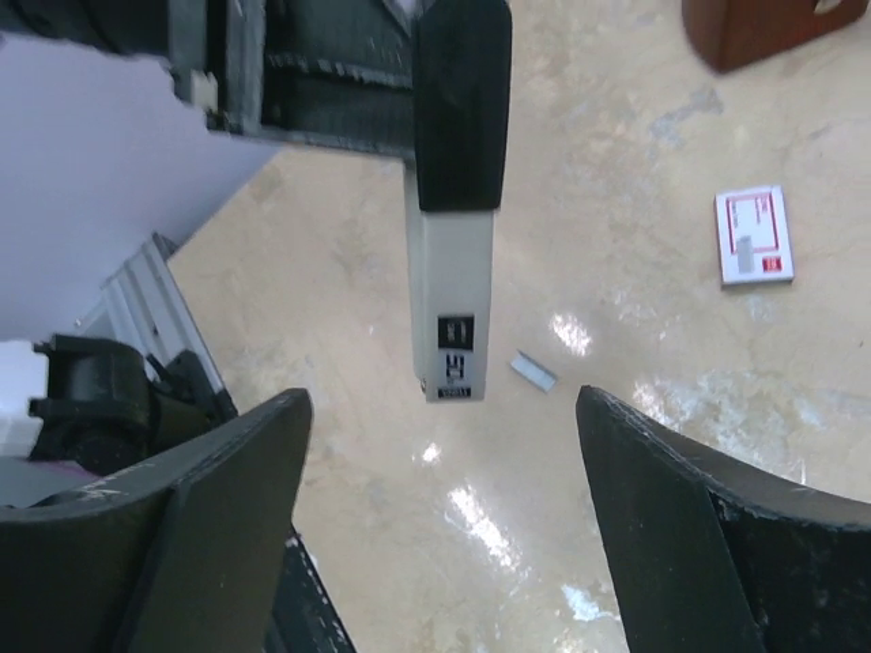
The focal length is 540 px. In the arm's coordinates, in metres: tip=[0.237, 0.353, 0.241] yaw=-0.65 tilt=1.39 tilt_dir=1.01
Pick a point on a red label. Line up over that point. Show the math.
Red label: at (772, 264)
Where the gripper would land: (593, 520)
Offset right in the image ≈ 0.131 m
Offset up in the image ≈ 0.138 m
Image right, in the arm's axes = (cos(yaw), sin(yaw)) = (cos(-0.65), sin(-0.65)) = (0.796, -0.605)
Image up, in the arm's axes = (-sin(yaw), cos(yaw)) = (0.605, 0.796)
Move = offset right · image right + offset up · image up = 0.131 · (0.796, -0.605) + 0.138 · (0.605, 0.796) = (0.188, 0.031) m
New position = tip + move = (0.237, 0.353) + (0.188, 0.031) = (0.425, 0.384) m
Distance to move = √(0.188² + 0.031²) = 0.191 m
Lined up already (within 0.02 m)? 0.191 ≥ 0.02, so no
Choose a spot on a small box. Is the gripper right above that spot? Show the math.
Small box: at (751, 216)
Where the gripper would land: (593, 520)
Offset right in the image ≈ 0.129 m
Offset up in the image ≈ 0.176 m
Image right, in the arm's axes = (cos(yaw), sin(yaw)) = (cos(-0.65), sin(-0.65)) = (0.796, -0.605)
Image up, in the arm's axes = (-sin(yaw), cos(yaw)) = (0.605, 0.796)
Move = offset right · image right + offset up · image up = 0.129 · (0.796, -0.605) + 0.176 · (0.605, 0.796) = (0.209, 0.062) m
New position = tip + move = (0.237, 0.353) + (0.209, 0.062) = (0.446, 0.415) m
Distance to move = √(0.209² + 0.062²) = 0.218 m
Lined up (within 0.02 m)? 0.218 ≥ 0.02, so no
